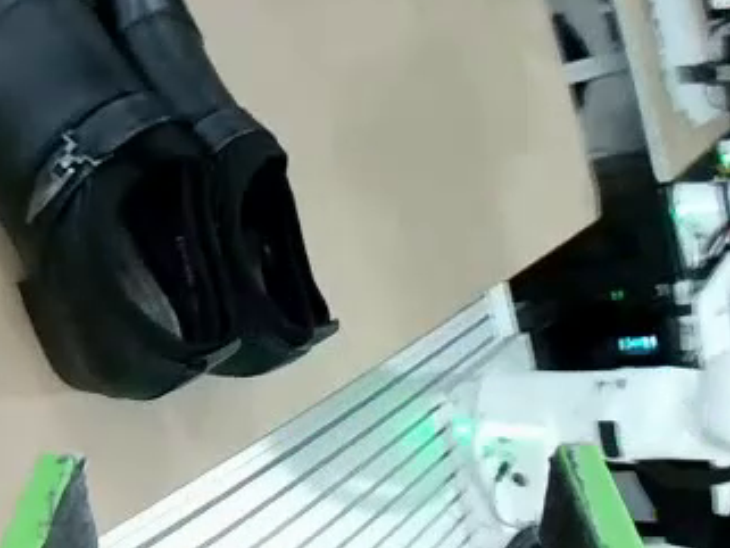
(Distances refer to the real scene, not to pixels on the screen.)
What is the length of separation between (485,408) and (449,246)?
0.971 ft

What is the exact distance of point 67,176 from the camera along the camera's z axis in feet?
1.168

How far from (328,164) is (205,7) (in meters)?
0.175

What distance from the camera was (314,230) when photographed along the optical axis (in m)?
0.654

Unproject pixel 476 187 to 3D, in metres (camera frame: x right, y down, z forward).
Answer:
(0.121, -0.093, 0.883)

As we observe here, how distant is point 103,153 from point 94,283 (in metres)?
0.060

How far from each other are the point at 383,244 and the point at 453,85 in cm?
22.8

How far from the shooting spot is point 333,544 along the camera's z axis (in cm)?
82.9

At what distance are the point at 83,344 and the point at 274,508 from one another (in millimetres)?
424

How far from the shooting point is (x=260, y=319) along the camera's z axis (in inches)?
16.80

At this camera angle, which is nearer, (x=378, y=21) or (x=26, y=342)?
(x=26, y=342)

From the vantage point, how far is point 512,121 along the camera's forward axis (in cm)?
95.3

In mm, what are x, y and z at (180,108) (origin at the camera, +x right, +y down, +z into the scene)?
(-98, -89, 427)

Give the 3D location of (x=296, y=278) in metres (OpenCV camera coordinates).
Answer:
(-0.038, 0.003, 0.458)

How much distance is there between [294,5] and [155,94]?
1.035 feet

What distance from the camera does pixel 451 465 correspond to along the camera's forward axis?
1.003 meters

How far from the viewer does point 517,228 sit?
36.74 inches

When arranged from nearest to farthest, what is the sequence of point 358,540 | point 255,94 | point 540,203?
point 255,94
point 358,540
point 540,203

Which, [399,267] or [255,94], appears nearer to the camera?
[255,94]

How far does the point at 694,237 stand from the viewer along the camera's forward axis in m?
2.070

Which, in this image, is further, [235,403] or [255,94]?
[255,94]

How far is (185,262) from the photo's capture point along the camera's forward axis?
1.324 feet

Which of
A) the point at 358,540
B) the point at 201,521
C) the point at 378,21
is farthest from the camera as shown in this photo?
the point at 358,540
